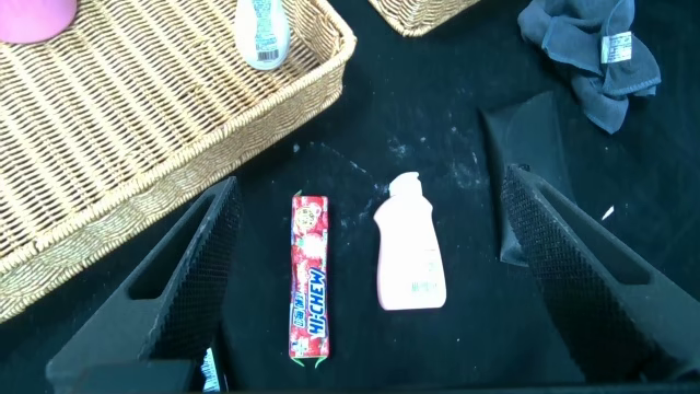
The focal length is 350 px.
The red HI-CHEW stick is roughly 0.026 m across.
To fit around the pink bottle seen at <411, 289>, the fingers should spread 0.046 m.
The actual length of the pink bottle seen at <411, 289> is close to 0.114 m.
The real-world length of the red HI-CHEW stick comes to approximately 0.125 m.
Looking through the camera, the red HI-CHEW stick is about 0.262 m away.
